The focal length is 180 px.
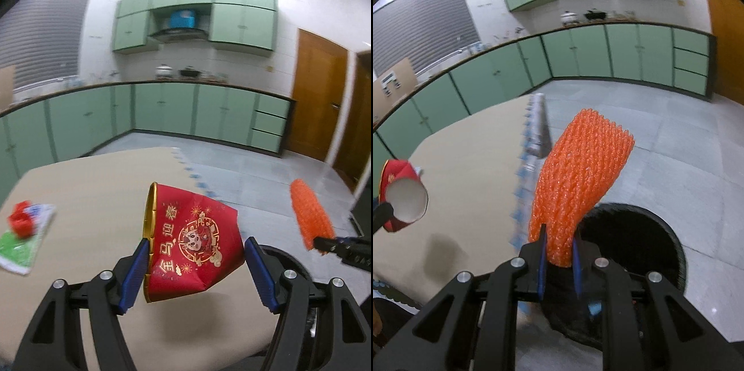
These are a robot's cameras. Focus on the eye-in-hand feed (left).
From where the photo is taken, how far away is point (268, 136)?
6.101ft

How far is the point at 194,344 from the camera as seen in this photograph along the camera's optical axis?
12.8cm

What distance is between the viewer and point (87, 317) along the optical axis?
0.137 m

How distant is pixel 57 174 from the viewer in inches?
15.81

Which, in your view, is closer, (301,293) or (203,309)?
(301,293)

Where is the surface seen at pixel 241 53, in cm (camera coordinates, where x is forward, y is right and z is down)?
(182.0, 73.1, -185.0)

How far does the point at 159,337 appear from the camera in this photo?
132 millimetres

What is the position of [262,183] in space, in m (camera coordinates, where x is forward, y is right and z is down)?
(1.398, 0.654, -0.023)

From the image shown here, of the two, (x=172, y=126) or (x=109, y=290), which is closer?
(x=109, y=290)

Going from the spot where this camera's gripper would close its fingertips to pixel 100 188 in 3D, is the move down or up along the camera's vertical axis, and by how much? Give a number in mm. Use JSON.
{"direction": "up", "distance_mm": 36}

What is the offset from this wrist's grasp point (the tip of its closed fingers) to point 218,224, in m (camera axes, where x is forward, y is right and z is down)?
(0.001, 0.017, -0.012)

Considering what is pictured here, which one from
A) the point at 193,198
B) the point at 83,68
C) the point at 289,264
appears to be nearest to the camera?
the point at 193,198

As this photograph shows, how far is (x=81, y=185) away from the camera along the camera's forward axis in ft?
1.188

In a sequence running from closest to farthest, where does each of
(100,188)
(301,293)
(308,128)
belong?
1. (301,293)
2. (100,188)
3. (308,128)

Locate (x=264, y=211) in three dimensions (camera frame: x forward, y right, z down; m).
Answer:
(1.088, 0.536, 0.172)

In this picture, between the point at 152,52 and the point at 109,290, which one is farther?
the point at 152,52

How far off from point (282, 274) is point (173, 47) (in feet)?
9.648

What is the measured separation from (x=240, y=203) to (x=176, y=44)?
2482 mm

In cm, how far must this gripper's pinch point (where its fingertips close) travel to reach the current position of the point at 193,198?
3.3

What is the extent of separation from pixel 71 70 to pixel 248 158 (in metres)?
2.450

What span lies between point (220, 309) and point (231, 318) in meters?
0.017

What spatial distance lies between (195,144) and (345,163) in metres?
2.332

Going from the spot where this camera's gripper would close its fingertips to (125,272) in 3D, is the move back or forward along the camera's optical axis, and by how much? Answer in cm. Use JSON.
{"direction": "back", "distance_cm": 5.0}

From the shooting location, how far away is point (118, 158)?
479 millimetres

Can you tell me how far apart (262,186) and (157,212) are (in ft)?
4.605

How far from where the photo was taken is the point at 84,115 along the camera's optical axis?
1489mm

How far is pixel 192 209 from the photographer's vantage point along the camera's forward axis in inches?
5.32
